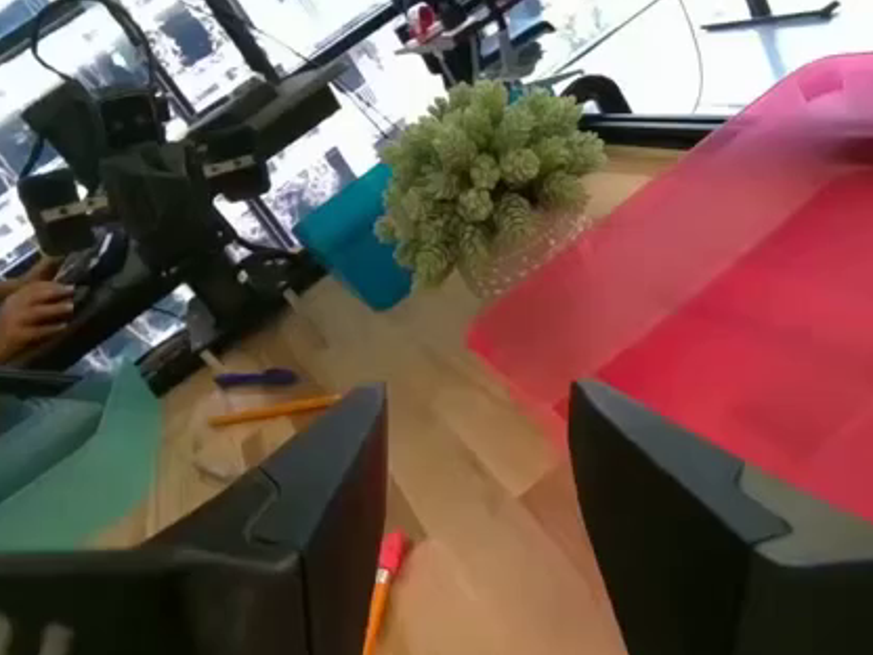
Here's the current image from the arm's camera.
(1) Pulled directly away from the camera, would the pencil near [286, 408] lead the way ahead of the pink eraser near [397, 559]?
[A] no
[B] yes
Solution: B
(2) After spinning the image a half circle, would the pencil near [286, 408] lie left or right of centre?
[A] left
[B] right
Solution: B
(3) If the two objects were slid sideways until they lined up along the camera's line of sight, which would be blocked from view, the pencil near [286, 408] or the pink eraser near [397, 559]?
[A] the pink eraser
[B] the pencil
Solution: B
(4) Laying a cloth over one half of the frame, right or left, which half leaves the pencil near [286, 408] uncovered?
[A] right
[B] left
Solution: A
